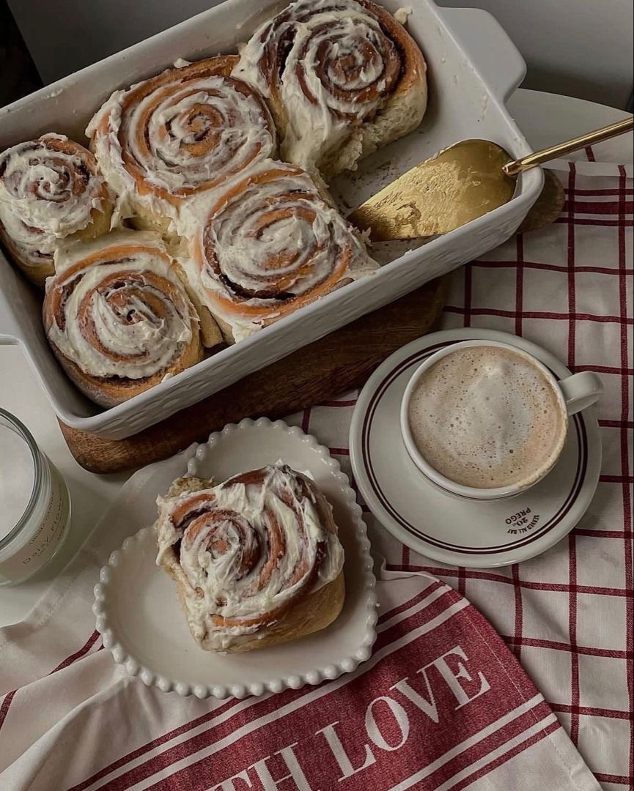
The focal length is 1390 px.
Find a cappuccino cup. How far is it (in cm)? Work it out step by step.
Location: (489, 417)
Edges: (402, 435), (598, 397)
Apparent size = sqrt((598 - 402)**2 + (435 - 397)**2) = 200 px
True size ~ 12.0 cm
Distance from the camera = focal length * true size / apparent size = 1390 * 12.0 / 200 = 83.4 cm
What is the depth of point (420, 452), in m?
0.826
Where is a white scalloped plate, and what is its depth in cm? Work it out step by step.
Location: (159, 610)
Edges: (133, 674), (349, 486)
Apparent size = sqrt((349 - 133)**2 + (674 - 486)**2) = 286 px
True size ~ 17.0 cm
Distance from the camera = focal length * true size / apparent size = 1390 * 17.0 / 286 = 82.6 cm
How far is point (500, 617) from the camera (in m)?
0.856
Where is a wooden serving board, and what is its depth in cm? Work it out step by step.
Location: (275, 383)
Edges: (81, 465), (443, 304)
Apparent size = sqrt((443 - 81)**2 + (465 - 304)**2) = 396 px
True size ~ 25.0 cm
Distance from the camera = focal length * true size / apparent size = 1390 * 25.0 / 396 = 87.8 cm
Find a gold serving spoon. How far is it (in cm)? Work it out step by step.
Location: (467, 189)
Edges: (353, 223), (633, 127)
Apparent size = sqrt((633 - 353)**2 + (223 - 127)**2) = 296 px
True size ~ 18.6 cm
Distance from the camera = focal length * true size / apparent size = 1390 * 18.6 / 296 = 87.3 cm
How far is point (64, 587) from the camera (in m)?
0.845
